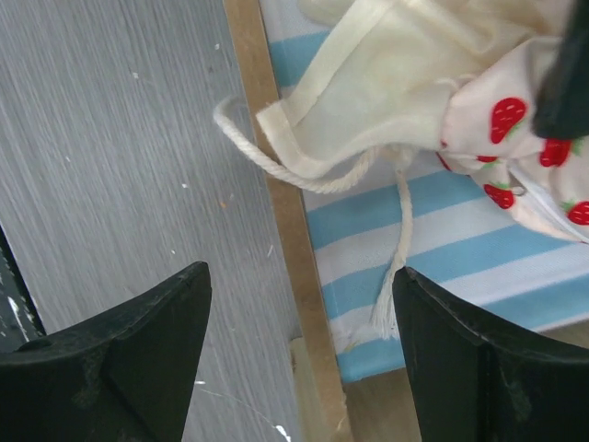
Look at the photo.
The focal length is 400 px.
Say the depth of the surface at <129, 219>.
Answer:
11.2 in
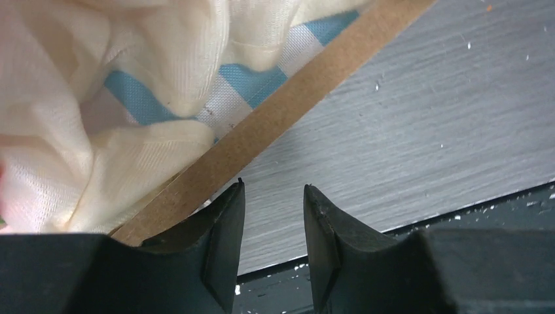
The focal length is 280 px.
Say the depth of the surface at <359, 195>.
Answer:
9.0 in
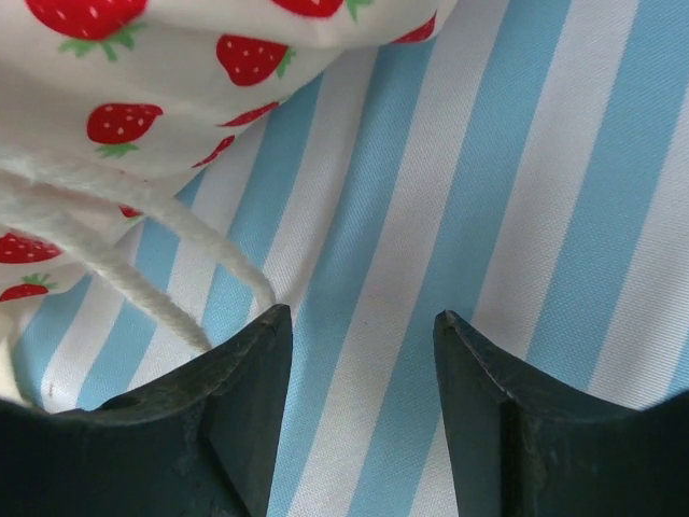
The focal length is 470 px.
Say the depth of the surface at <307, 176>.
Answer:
6.8 in
